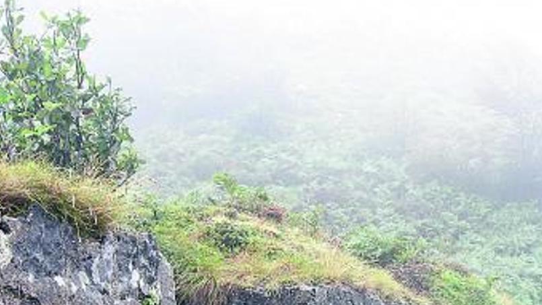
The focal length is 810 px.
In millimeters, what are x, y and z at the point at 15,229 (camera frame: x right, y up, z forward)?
(-1644, -495, 5212)

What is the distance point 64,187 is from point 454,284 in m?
7.71

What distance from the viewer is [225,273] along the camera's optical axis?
27.8 ft

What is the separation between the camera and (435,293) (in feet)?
37.9

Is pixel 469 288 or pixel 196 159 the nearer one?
pixel 469 288

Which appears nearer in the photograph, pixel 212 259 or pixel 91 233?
pixel 91 233

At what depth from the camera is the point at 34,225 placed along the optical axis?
538 centimetres

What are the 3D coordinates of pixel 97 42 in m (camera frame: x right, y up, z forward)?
(-8.76, 5.54, 40.70)

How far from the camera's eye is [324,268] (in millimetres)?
8929

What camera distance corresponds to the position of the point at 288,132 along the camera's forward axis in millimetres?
29367

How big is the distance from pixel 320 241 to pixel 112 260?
5653 millimetres

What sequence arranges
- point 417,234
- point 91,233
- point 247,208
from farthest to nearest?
point 417,234
point 247,208
point 91,233

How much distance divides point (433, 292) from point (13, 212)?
760cm

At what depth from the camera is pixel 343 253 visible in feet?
35.4

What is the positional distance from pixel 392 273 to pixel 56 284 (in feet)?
24.4

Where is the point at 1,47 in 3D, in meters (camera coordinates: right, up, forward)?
(-2.48, 0.97, 7.44)

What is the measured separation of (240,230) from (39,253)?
453 cm

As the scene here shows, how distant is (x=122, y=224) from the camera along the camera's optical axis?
6.55 metres

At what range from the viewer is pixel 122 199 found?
6.32 meters

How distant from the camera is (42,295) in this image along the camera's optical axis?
525 centimetres

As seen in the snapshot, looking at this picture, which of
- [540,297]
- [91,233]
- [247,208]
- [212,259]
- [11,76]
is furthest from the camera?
[540,297]

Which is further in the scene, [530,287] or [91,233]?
[530,287]

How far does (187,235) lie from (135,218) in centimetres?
127
